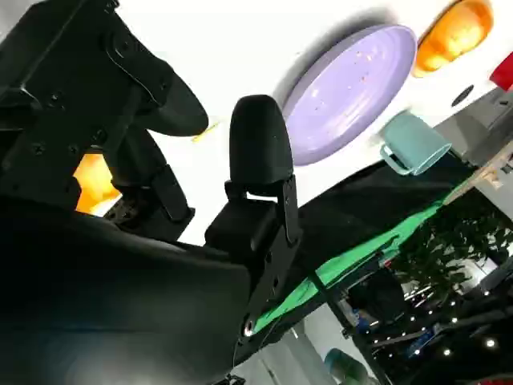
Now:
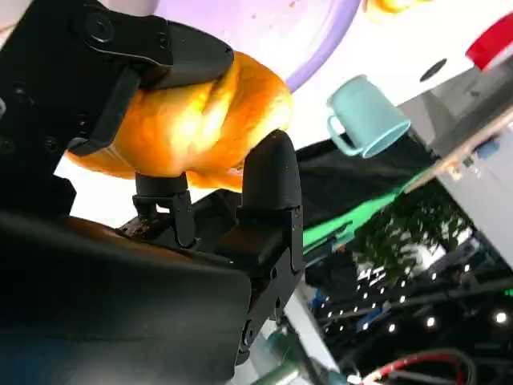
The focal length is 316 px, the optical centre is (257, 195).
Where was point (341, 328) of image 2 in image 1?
[390, 355]
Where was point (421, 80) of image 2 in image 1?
[452, 105]
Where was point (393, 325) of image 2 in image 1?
[447, 349]
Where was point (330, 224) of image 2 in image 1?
[378, 238]
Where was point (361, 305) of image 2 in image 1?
[410, 330]
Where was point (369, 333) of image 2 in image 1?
[423, 358]
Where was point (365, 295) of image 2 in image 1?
[413, 318]
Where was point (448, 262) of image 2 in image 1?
[500, 276]
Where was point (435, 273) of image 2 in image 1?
[487, 288]
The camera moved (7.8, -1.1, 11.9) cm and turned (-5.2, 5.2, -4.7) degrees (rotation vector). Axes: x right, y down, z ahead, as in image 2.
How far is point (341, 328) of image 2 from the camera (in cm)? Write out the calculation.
Same point in image 1: (390, 355)
Lens distortion: small
Corrected for the turn = (390, 355) rotated by (5.2, -5.2, 4.7) degrees = (342, 325)
Disparity in y = 325 - 328 = -3 px, too small to triangulate
Depth ≈ 520.6 cm
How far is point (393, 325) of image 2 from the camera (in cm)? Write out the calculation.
Same point in image 1: (447, 349)
Lens distortion: small
Corrected for the turn = (447, 349) rotated by (5.2, -5.2, 4.7) degrees = (393, 321)
Disparity in y = 321 - 325 = -4 px, too small to triangulate
Depth ≈ 516.1 cm
